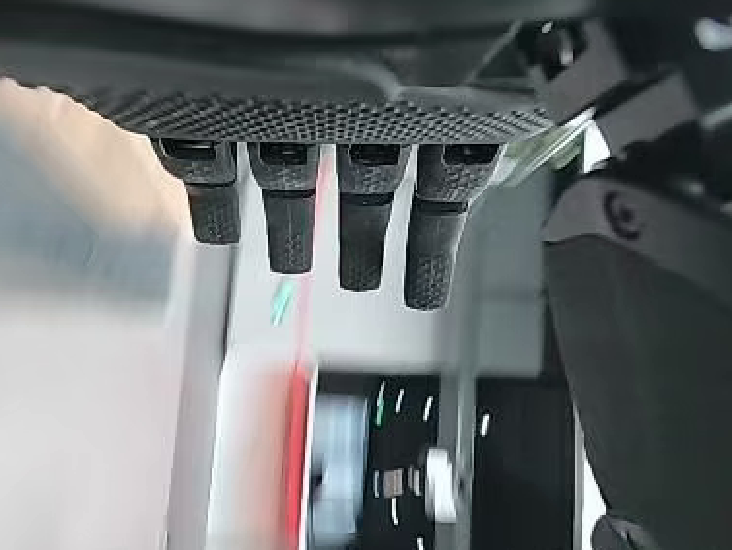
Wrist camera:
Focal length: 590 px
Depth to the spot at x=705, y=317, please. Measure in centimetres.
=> 6.0 cm
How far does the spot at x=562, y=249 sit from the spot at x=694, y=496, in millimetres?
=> 32 mm
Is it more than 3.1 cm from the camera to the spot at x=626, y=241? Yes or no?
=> yes
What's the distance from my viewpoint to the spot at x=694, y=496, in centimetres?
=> 6.9 cm
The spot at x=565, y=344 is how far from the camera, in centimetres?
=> 8.2 cm
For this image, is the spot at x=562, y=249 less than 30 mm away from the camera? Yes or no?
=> no
